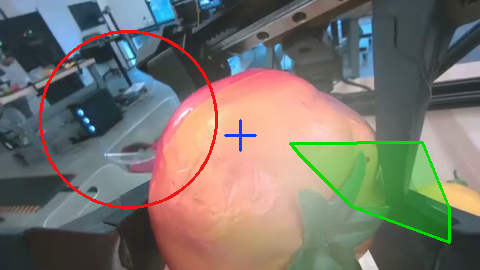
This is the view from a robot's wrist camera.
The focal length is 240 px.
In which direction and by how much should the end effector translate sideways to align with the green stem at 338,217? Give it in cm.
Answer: Right 1.4 centimetres.
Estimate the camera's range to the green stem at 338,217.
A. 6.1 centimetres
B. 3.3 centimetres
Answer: A
